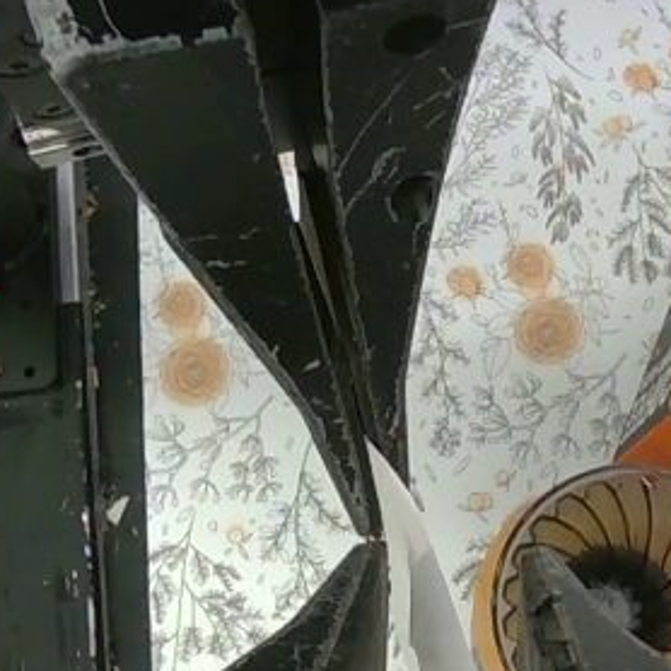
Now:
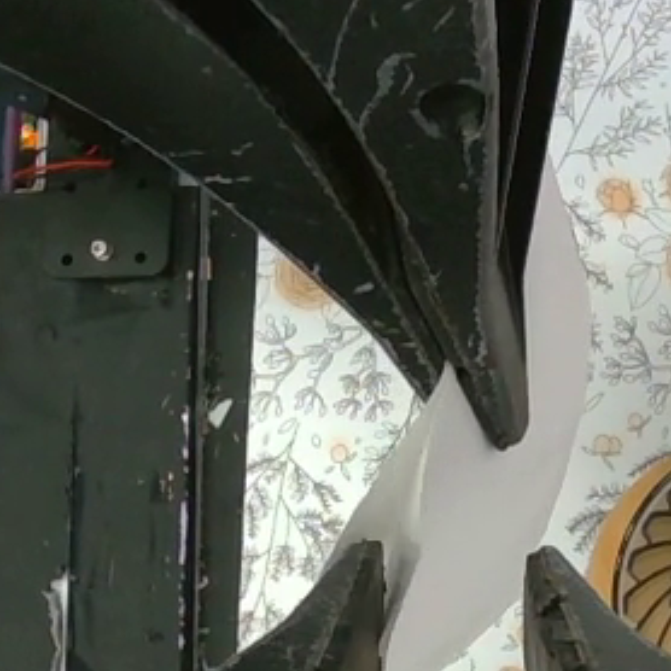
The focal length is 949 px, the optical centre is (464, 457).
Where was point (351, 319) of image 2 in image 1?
[235, 411]
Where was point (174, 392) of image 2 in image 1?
[72, 494]
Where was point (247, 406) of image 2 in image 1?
[144, 501]
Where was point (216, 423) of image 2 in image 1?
[114, 520]
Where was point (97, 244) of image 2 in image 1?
out of view
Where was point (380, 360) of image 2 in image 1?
[266, 446]
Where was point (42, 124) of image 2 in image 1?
out of view
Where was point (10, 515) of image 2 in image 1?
out of view
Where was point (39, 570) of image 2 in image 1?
out of view
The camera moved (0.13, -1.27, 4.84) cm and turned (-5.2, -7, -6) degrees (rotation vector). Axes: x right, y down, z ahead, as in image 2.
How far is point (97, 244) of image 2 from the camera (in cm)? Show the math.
In image 1: out of view, so can't triangulate
Estimated depth: about 49.0 cm
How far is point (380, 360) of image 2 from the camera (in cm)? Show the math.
In image 1: (266, 446)
Lens distortion: small
Corrected for the turn = (266, 446) rotated by (5.2, 7, 6) degrees = (390, 346)
Disparity in y = 346 - 360 = -14 px
Pixels from centre = 346 - 457 = -111 px
Depth = (focal length * move down - pixels from centre * move ahead) / disparity = (949 * (-1.27) - (-111) * 4.84) / (-14) = (-1205.23 - (-537.24)) / (-14) = -667.99 / (-14) = 47.7 cm
